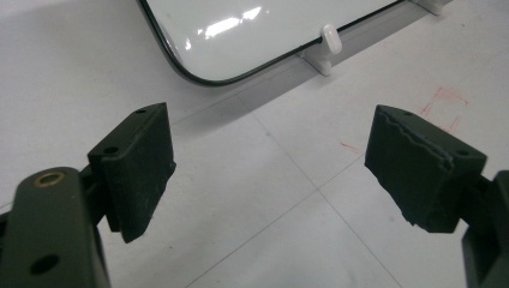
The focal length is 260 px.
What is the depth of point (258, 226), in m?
0.151
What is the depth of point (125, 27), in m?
0.230
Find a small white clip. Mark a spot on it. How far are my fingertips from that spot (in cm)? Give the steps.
Where the fingertips would meet: at (266, 132), depth ≈ 10.8 cm
Small white clip: at (318, 54), depth ≈ 20.8 cm
Ahead = object depth - fingertip depth = 20.8 - 10.8 = 10.0 cm
Right of the fingertips ≈ 4.6 cm
Down from the fingertips ≈ -6.7 cm
Total distance = √(ahead² + right² + down²) = √(10.0² + 4.6² + (-6.7)²) = 12.9 cm
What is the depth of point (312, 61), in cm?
21.9
